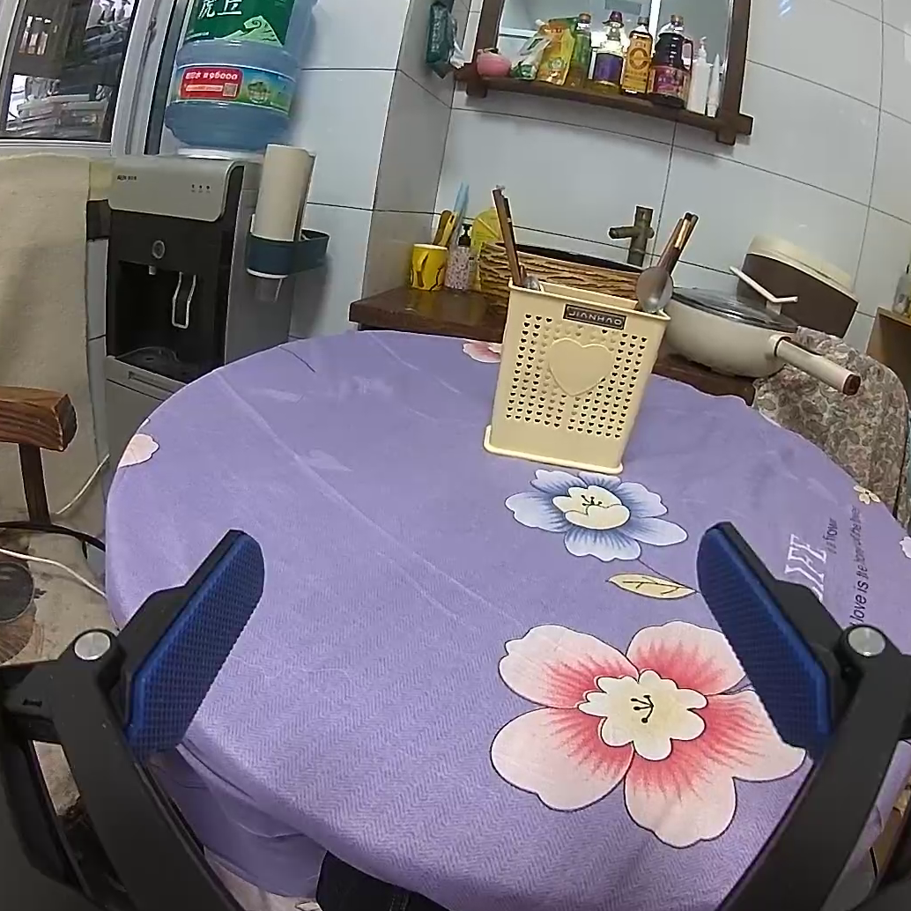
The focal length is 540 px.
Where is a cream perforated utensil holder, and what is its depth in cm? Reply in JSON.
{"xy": [579, 351], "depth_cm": 46.2}
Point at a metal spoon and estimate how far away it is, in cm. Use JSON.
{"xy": [657, 280], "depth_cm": 50.0}
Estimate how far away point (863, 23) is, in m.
0.994
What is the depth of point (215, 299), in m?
0.865
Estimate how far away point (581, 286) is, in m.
0.975
